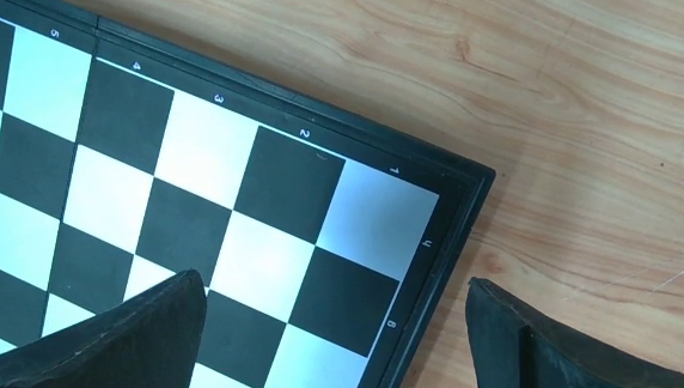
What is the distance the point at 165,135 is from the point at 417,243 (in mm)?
106

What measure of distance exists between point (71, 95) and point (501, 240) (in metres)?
0.181

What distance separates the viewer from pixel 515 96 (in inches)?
7.47

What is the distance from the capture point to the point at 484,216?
200 millimetres

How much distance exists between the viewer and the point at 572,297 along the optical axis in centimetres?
19.8

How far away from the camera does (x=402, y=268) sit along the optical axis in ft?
0.626

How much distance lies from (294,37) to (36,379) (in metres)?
0.160

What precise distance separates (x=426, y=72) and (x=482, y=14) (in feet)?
0.092

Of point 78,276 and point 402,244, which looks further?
point 78,276

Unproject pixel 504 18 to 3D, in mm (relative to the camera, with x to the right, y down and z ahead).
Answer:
(58, -63, 186)

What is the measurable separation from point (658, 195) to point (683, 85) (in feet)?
0.128

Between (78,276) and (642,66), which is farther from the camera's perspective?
(78,276)

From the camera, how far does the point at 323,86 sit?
0.675ft

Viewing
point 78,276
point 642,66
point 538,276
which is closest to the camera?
point 642,66

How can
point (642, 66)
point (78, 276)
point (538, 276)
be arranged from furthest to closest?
1. point (78, 276)
2. point (538, 276)
3. point (642, 66)

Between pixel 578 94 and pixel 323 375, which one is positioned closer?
pixel 578 94

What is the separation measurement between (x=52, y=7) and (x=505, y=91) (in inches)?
6.92

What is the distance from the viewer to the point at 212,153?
200 millimetres

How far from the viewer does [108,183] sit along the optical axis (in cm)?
21.3

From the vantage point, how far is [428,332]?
215 mm

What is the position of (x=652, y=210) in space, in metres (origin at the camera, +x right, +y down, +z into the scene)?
(0.115, 0.006, 0.186)

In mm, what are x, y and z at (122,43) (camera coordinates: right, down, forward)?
(-83, -56, 198)

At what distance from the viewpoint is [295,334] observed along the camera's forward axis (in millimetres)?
206
